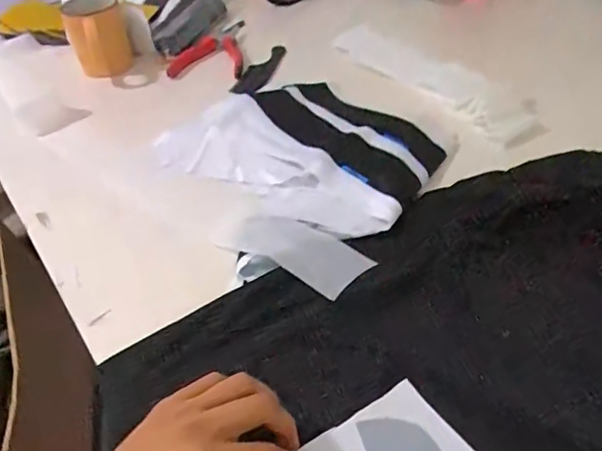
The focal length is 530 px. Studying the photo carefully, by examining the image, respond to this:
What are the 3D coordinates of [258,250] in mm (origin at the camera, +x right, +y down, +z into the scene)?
(-40, 24, 501)

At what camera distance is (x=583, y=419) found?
0.410 m

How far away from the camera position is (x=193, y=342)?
44.9cm

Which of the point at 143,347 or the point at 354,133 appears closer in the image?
the point at 143,347

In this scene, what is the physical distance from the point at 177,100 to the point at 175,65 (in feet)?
0.299

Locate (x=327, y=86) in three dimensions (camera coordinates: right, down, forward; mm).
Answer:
(35, -185, 709)

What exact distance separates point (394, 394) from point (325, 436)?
2.40 inches

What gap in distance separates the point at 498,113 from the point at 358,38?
0.244 meters

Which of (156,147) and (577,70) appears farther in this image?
(577,70)

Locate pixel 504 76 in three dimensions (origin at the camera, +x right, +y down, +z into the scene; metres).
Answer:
(0.311, -0.227, 0.815)

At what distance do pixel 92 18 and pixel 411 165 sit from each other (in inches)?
19.80

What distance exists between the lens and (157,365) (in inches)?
17.43

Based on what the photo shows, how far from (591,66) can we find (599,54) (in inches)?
0.91

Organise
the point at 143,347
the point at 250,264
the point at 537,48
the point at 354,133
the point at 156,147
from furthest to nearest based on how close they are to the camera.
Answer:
the point at 537,48 → the point at 156,147 → the point at 354,133 → the point at 250,264 → the point at 143,347

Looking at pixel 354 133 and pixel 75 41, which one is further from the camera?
pixel 75 41

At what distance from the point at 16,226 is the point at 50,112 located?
441mm

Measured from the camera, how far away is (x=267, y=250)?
1.645ft

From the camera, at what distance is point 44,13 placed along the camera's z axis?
0.860m

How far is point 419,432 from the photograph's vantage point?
37.2 cm

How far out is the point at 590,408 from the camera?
41.2 cm

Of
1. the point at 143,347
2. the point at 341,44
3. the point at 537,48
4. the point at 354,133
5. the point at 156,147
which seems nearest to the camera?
the point at 143,347

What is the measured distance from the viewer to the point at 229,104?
0.672m

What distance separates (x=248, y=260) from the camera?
19.50 inches
